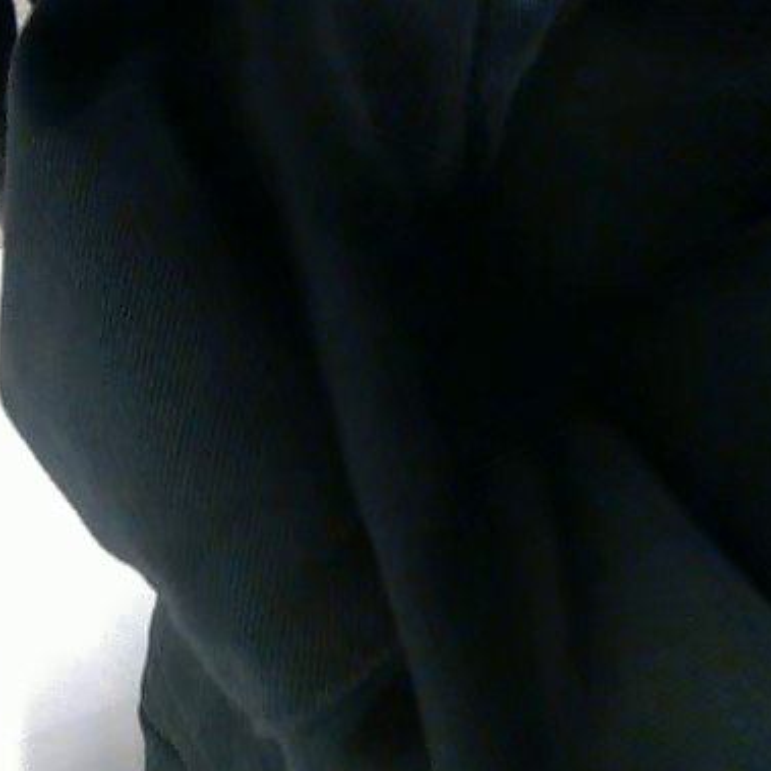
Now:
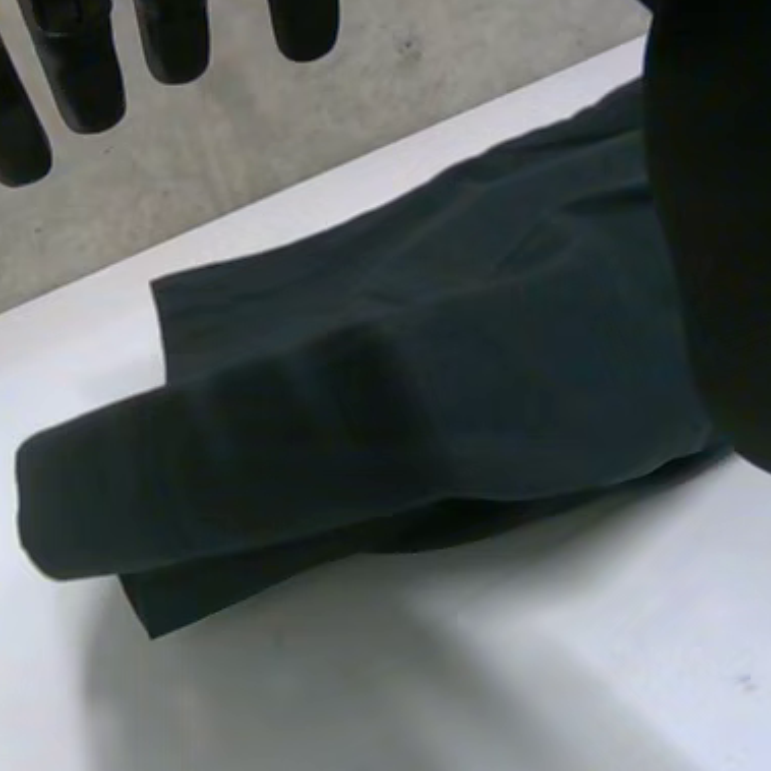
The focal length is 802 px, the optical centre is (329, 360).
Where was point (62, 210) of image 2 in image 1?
out of view
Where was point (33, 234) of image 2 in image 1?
out of view
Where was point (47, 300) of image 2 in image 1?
out of view
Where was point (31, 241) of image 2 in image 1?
out of view
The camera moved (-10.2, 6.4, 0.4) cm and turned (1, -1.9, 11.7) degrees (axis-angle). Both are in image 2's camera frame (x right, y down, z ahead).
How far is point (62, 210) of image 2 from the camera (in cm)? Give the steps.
In image 1: out of view, so can't triangulate
Estimated depth ≈ 65.7 cm
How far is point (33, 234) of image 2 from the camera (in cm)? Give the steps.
In image 1: out of view, so can't triangulate
Estimated depth ≈ 65.4 cm
